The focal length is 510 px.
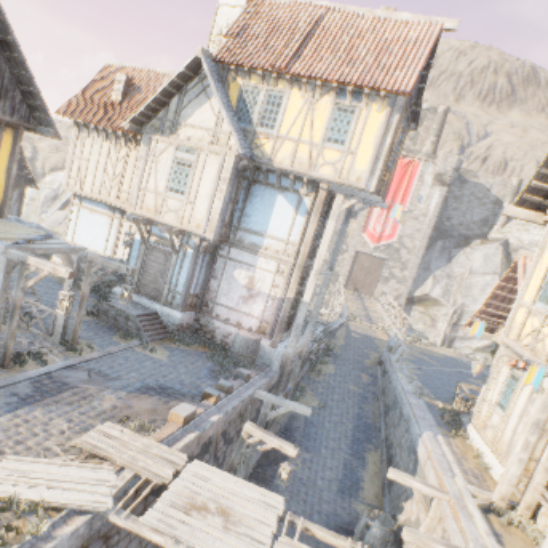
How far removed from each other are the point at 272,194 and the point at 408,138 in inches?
1627

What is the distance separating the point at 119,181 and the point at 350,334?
17798 millimetres

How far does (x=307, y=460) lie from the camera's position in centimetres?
1898

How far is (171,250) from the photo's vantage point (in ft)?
62.5

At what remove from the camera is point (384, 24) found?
62.1 feet

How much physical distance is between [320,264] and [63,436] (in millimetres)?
10945

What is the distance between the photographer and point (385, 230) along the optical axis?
2050 inches

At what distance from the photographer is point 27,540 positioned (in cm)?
671

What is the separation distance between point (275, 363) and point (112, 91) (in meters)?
13.8

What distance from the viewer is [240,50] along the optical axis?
18443 mm

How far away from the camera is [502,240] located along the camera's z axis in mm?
52429

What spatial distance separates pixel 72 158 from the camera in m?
22.0

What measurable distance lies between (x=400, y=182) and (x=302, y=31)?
1360 inches

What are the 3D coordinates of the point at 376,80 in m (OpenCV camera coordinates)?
(3.04, -5.95, 17.06)

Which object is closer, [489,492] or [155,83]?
[489,492]

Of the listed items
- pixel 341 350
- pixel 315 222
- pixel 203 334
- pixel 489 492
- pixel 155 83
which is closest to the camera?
pixel 489 492

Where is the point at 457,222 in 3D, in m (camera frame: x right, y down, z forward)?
(17.78, -4.82, 54.37)

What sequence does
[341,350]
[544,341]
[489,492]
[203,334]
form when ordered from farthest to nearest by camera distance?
[341,350], [203,334], [489,492], [544,341]

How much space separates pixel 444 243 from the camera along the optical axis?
5437 centimetres

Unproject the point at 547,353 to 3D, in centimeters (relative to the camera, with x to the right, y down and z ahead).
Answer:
(523, 161, 1072)

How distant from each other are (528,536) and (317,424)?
401 inches

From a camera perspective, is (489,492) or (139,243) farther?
(139,243)

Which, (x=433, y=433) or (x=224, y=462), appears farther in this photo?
(x=433, y=433)
